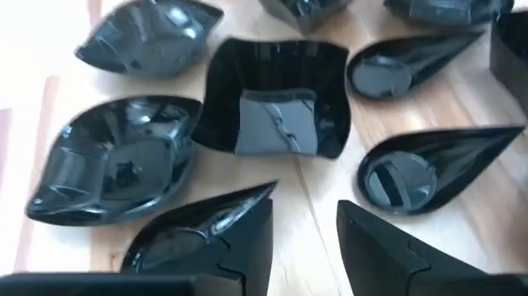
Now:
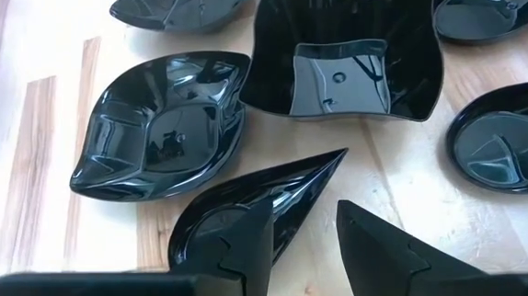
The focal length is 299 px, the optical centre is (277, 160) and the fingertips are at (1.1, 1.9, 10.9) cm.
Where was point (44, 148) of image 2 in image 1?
out of view
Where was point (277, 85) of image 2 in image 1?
[224, 126]
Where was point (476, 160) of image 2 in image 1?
[380, 189]
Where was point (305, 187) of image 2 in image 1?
[246, 212]
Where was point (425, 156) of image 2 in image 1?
[342, 187]
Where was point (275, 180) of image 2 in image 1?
[220, 206]
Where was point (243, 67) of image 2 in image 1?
[192, 111]
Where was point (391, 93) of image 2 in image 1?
[317, 135]
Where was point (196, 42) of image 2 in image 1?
[153, 86]
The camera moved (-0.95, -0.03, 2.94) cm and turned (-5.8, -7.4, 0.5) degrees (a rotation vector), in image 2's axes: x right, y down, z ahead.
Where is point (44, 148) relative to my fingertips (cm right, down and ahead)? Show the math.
Same point in image 1: out of view, so can't triangulate
Estimated depth ~ 19.6 cm
Right of the camera ~ -15.5 cm
Down from the camera ~ -0.8 cm
From the fingertips = (right, down, depth) - fingertips = (-15.5, -0.8, 19.6) - (1.1, 1.9, 10.9) = (-16.6, -2.7, 8.7) cm
Between the fingers? no
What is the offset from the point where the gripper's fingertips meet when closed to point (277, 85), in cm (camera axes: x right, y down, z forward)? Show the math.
Same point in image 1: (224, 126)
Lens distortion: small
Corrected for the turn = (224, 126) rotated by (5.8, 7.4, -0.5) degrees = (262, 96)
Parallax in x = 262 - 277 = -15 px
Pixels from centre = 262 - 277 = -15 px
Depth = (focal length * move right - pixels from centre * move ahead) / parallax = (299 * (-0.95) - (-15) * 2.94) / (-15) = (-284.05 - (-44.1)) / (-15) = -239.95 / (-15) = 16.0 cm
Right of the camera = (x - centre x) * depth / focal length = (277 - 277) * 16.0 / 299 = 0.0 cm
Down from the camera = (y - centre y) * depth / focal length = (85 - 160) * 16.0 / 299 = -4.0 cm
From the fingertips = (right, down, depth) - fingertips = (0.0, -4.0, 16.0) - (1.1, 1.9, 10.9) = (-1.1, -5.9, 5.1) cm
Between the fingers? no
